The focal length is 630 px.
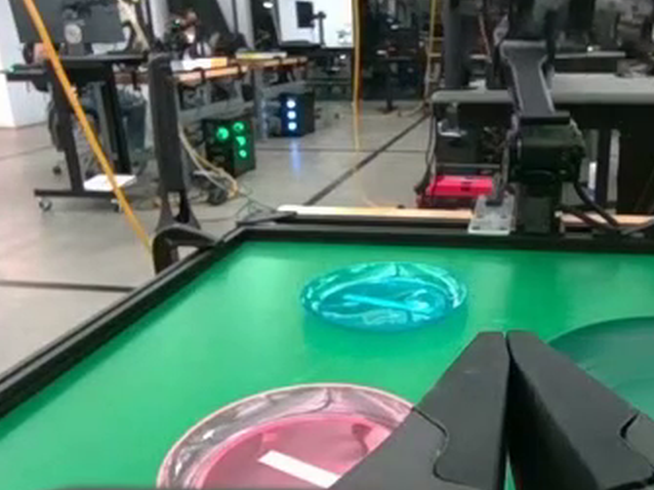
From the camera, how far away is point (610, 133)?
1.06 metres

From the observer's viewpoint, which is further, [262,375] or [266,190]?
[266,190]

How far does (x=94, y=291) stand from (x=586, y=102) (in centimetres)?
275.2

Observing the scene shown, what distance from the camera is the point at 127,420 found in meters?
0.48

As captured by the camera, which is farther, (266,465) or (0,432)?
(0,432)

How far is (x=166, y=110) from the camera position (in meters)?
3.86

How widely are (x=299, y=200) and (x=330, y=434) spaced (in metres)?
3.54

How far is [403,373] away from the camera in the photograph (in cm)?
50.3

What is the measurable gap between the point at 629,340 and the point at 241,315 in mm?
370

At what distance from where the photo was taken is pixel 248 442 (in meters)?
0.43

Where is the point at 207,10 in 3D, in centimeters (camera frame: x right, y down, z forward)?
(-88.1, -180.2, 515.7)

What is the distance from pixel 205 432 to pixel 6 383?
0.593ft

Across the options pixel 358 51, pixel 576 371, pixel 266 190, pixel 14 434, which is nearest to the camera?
pixel 576 371

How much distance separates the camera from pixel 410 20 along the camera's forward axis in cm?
510.1

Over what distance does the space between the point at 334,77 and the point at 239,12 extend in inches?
36.54

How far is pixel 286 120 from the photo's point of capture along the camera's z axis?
5573 mm

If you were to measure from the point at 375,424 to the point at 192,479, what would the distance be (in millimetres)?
118

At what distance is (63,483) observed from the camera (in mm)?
421

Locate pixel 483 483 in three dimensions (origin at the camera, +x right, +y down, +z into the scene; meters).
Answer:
(0.015, 0.023, 0.058)

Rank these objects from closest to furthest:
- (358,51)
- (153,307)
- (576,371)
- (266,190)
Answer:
1. (576,371)
2. (153,307)
3. (266,190)
4. (358,51)

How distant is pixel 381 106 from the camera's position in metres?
5.65

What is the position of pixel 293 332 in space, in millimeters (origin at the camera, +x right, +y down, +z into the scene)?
(-28, 81, 598)

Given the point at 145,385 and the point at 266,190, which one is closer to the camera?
the point at 145,385
